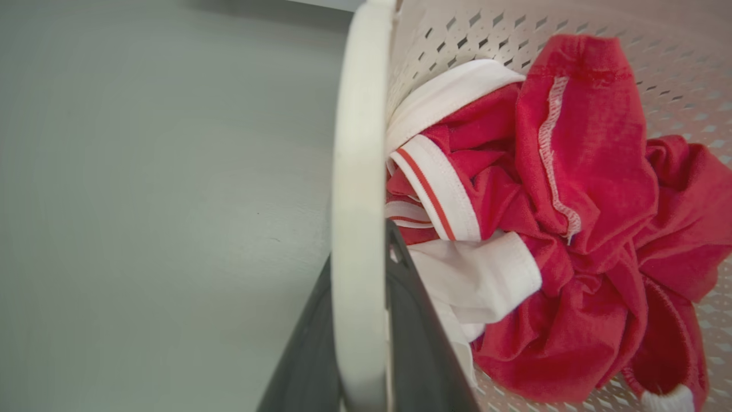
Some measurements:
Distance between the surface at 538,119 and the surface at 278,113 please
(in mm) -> 202 mm
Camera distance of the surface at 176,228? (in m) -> 0.221 m
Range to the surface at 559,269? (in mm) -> 134 mm
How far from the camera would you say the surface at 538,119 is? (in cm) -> 12.9 cm
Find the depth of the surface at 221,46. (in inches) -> 9.6 in
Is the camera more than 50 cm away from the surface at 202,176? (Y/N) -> N
